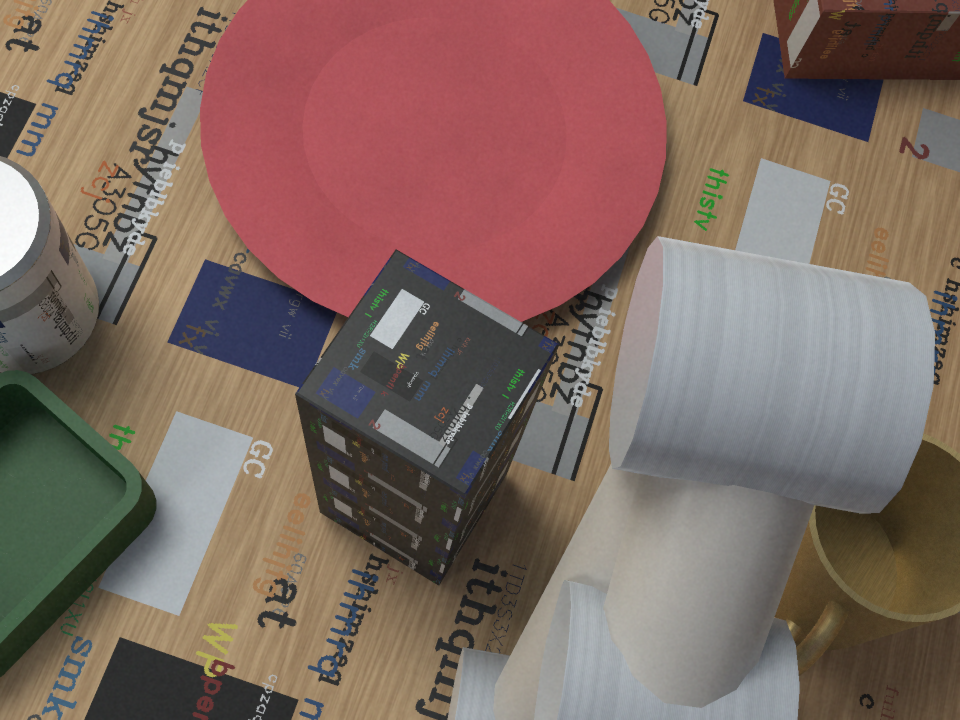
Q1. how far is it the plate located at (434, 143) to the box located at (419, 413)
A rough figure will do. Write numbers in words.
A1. twelve inches

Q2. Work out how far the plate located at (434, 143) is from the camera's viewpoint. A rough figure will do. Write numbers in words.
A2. twenty-seven inches

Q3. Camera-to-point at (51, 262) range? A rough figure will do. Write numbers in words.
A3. twenty-two inches

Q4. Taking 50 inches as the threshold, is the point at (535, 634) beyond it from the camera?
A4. no

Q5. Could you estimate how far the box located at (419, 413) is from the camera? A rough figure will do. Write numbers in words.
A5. seventeen inches

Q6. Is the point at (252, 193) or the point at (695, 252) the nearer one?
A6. the point at (695, 252)

